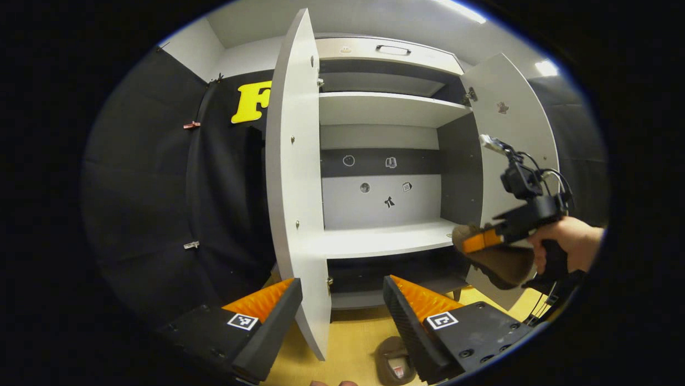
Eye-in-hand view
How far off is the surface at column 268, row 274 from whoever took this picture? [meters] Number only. 0.880
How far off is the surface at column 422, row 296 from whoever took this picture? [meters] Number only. 0.095
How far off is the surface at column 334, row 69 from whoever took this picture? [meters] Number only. 0.486
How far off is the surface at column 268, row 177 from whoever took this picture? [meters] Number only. 0.147
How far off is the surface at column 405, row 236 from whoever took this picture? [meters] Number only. 0.518
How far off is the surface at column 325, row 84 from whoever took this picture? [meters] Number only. 0.588
